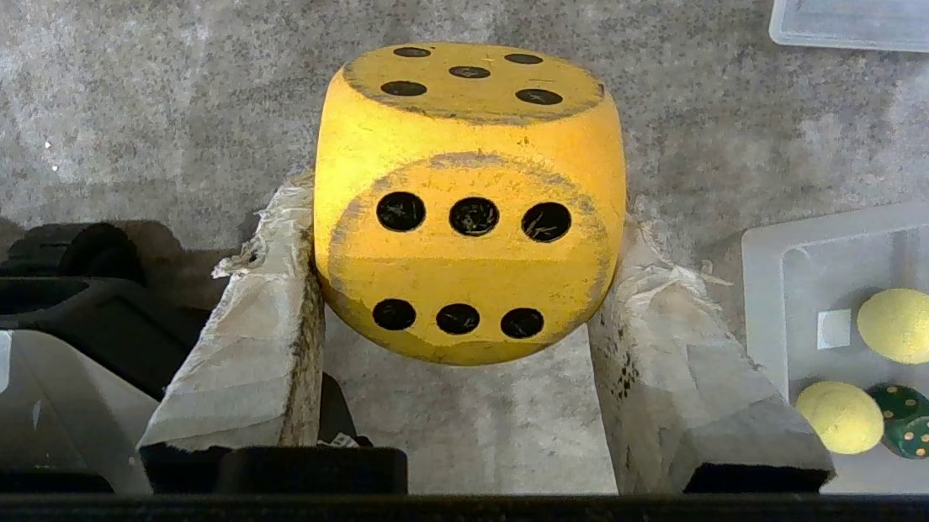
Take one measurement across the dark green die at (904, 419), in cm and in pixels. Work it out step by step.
Actual size ≈ 6.5 cm
Opposite edges: (904, 386), (904, 457)
Apparent size = 457 - 386 = 71 px
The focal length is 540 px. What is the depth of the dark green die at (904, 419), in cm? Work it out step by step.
Depth = focal length * actual size / apparent size = 540 * 6.5 / 71 = 49.4 cm
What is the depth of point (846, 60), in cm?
46.1
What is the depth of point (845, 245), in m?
0.503
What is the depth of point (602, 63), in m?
0.473
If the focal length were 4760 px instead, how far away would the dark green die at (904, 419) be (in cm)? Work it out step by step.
Depth = focal length * actual size / apparent size = 4760 * 6.5 / 71 = 435.8 cm
